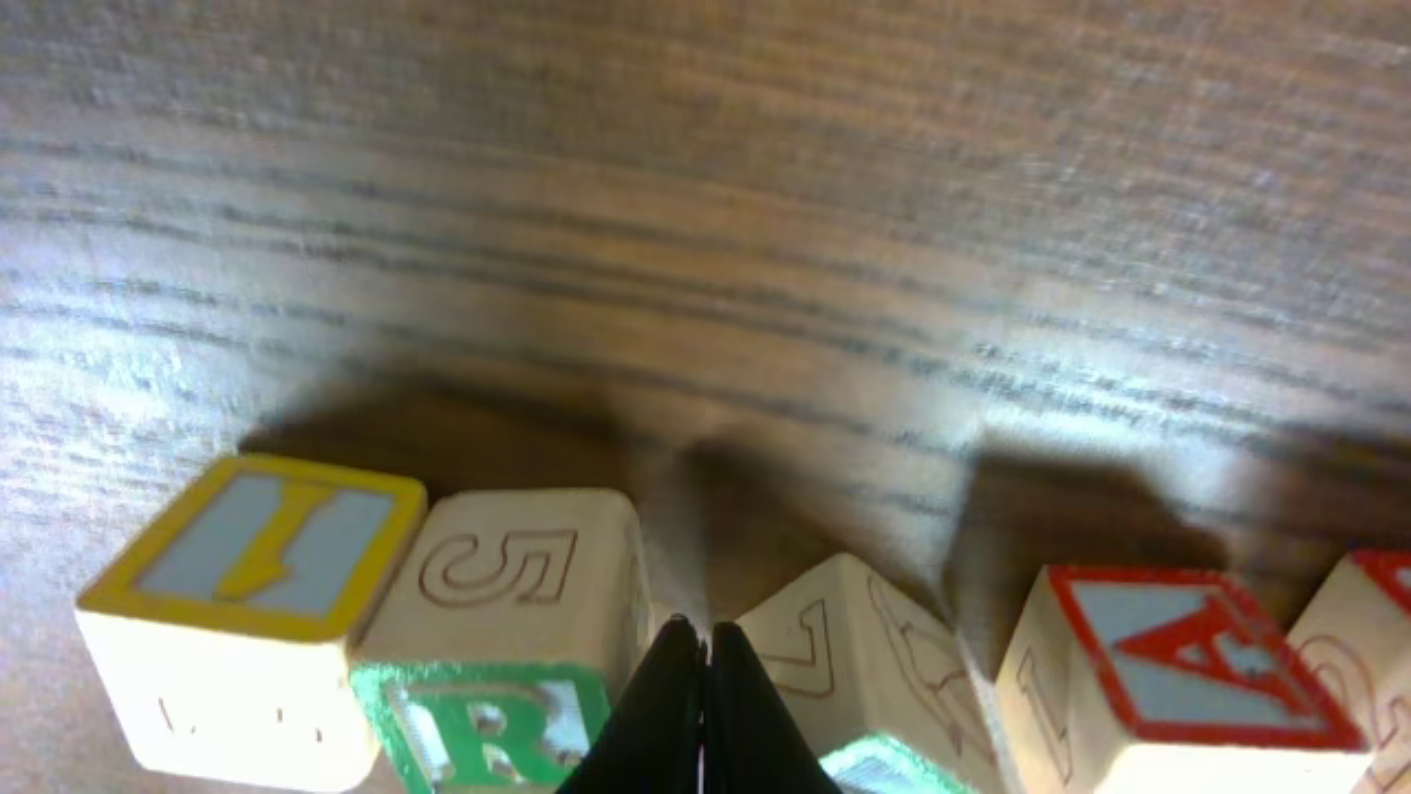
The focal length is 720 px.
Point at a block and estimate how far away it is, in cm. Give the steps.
Position in the image: (228, 605)
Opposite edges: (85, 591), (355, 636)
Span in the image = sqrt((355 - 85)**2 + (636 - 591)**2) = 274 px
True span ~ 3.0 cm
Distance from the camera = focal length * true span / span in the image = 720 * 3.0 / 274 = 7.9 cm
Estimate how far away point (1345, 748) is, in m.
0.083
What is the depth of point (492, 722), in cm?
8.4
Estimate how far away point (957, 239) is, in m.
0.083
